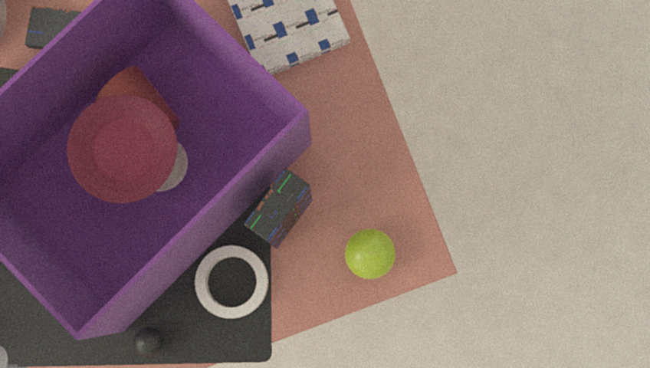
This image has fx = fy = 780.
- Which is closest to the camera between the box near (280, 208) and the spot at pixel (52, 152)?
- the box near (280, 208)
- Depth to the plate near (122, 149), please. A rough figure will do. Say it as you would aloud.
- one thousand one hundred four millimetres
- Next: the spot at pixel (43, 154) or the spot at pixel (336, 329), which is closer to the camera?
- the spot at pixel (43, 154)
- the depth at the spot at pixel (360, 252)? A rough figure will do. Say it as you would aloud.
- one thousand one hundred fourteen millimetres
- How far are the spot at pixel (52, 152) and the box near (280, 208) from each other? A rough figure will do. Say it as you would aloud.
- four hundred sixteen millimetres
